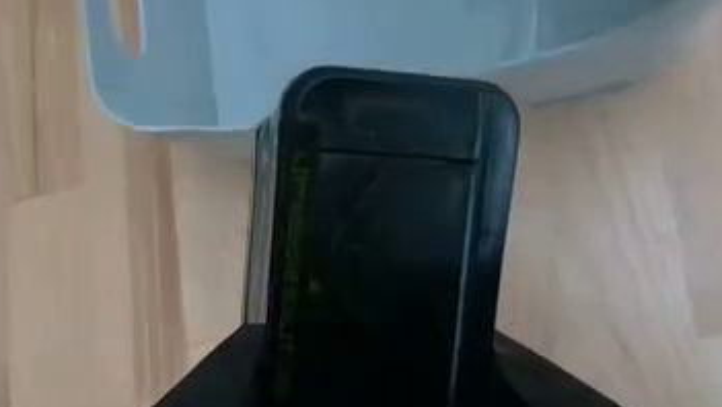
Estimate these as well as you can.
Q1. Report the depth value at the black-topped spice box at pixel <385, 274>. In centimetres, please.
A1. 8.3cm

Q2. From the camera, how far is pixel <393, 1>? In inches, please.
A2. 10.6in

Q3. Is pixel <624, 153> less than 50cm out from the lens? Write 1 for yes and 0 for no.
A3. 1

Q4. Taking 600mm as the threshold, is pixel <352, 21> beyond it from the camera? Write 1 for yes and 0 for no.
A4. 0

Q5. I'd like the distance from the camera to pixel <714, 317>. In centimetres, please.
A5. 22.1cm

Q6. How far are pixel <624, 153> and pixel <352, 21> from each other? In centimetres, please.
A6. 11.5cm

